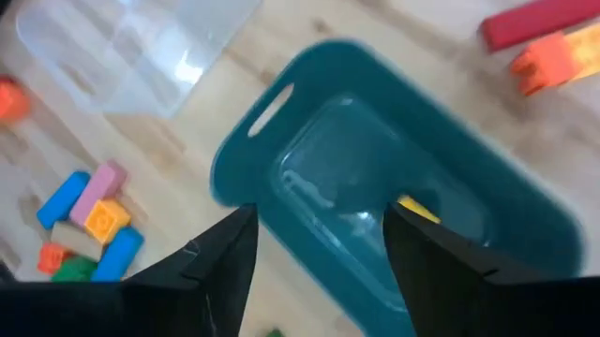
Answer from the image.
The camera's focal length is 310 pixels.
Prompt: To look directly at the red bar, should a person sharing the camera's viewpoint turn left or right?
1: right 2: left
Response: 1

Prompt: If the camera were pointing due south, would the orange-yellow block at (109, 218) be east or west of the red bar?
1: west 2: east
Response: 2

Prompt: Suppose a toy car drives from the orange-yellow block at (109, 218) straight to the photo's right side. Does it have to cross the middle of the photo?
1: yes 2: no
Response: 1

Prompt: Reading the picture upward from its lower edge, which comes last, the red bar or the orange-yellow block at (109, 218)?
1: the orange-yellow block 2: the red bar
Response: 2

